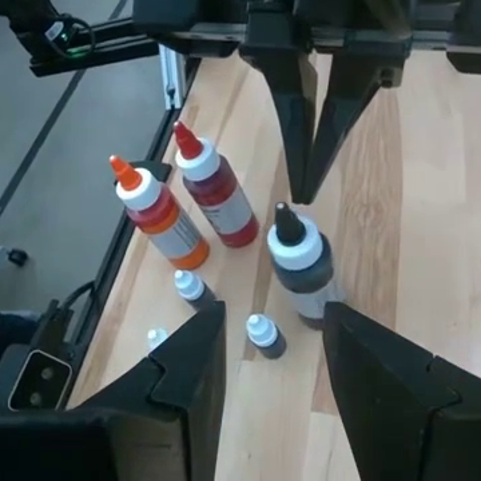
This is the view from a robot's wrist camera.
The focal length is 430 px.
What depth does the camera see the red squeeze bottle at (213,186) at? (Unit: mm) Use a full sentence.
Measured from the camera, the red squeeze bottle at (213,186) is 296 mm away.
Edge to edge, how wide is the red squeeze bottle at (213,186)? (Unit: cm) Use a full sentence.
The width across the red squeeze bottle at (213,186) works out to 3.2 cm.
